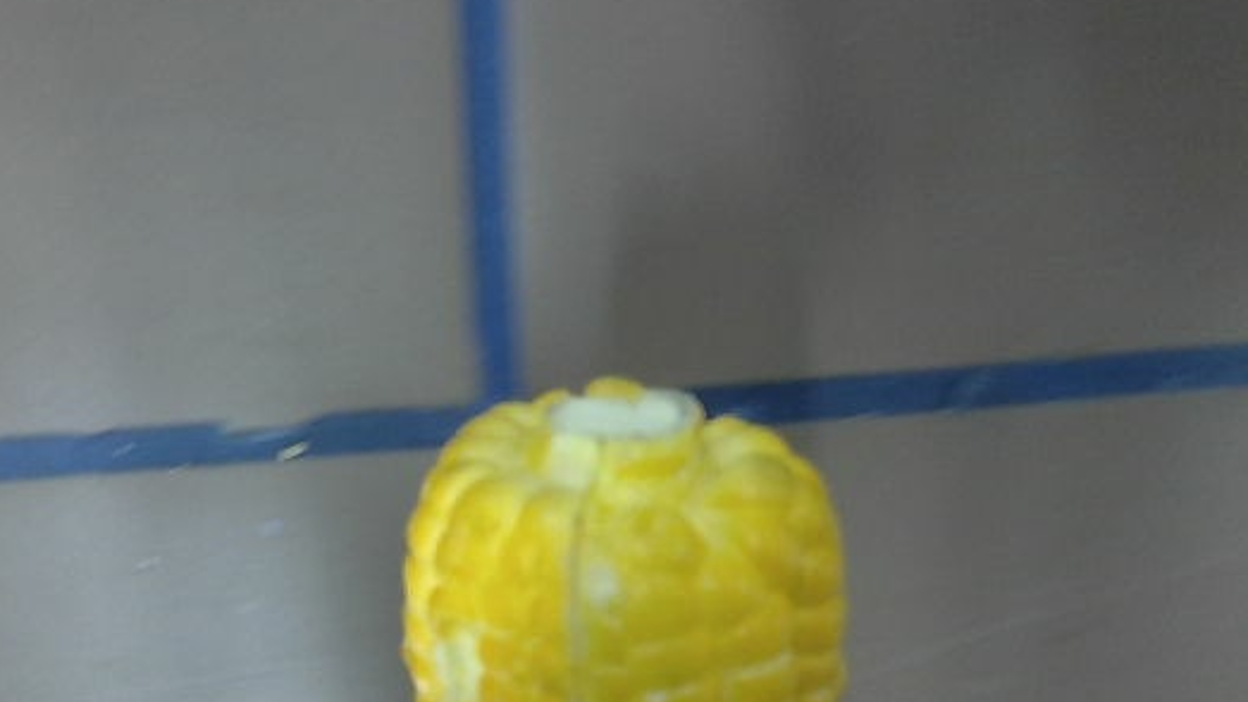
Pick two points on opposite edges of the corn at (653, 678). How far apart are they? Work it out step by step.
Physical span ≈ 4.8 cm
Opposite edges: (414, 678), (843, 678)
Apparent span = 843 - 414 = 429 px
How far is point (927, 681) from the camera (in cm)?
26.5
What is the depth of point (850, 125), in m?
0.24
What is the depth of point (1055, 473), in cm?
25.4
